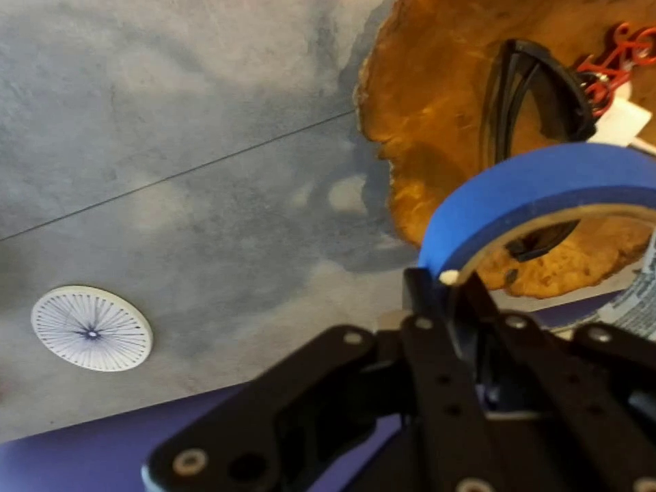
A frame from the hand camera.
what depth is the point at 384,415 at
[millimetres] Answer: 125 millimetres
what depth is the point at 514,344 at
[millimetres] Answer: 115 millimetres
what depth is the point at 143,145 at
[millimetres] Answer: 358 millimetres
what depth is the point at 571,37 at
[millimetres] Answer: 287 millimetres
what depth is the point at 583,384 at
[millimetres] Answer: 93 millimetres
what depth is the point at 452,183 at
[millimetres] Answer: 323 millimetres
